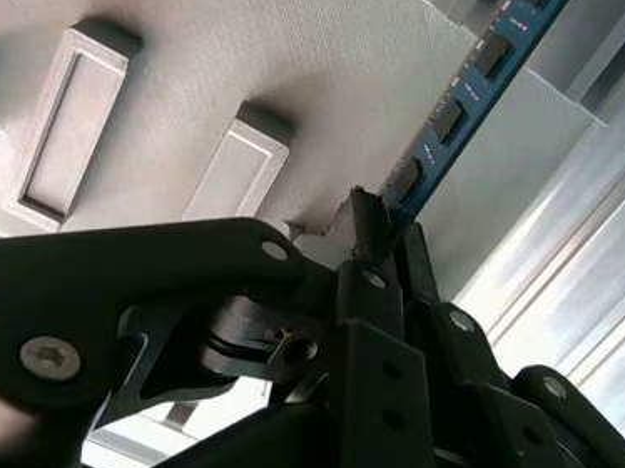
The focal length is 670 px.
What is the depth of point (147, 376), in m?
0.106
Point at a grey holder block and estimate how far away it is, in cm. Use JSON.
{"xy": [92, 55], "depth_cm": 16.9}
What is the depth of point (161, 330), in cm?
10.2
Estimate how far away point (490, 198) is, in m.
0.203
